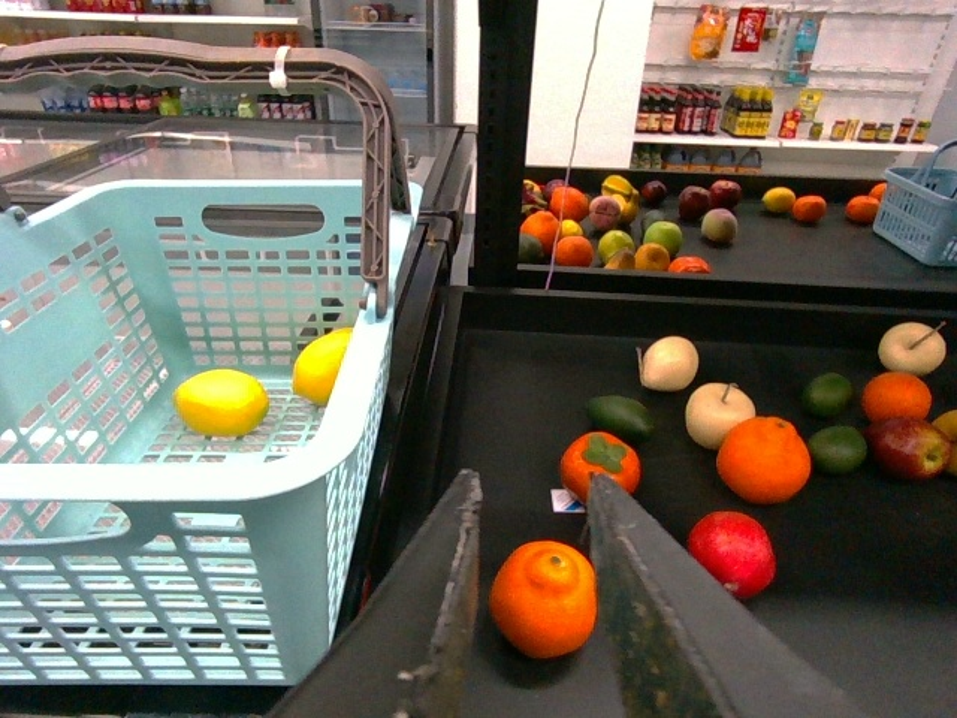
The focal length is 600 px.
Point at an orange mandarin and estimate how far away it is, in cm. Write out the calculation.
Position in the image: (542, 600)
Endpoints: (543, 540), (543, 658)
Apparent size = 658 - 540 = 118 px
Real size ≈ 9.4 cm
Depth = focal length * real size / apparent size = 600 * 9.4 / 118 = 47.8 cm
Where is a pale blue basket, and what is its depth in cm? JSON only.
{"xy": [181, 495], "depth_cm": 19.0}
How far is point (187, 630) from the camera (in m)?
0.279
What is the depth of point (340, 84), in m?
0.294
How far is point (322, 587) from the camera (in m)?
0.272
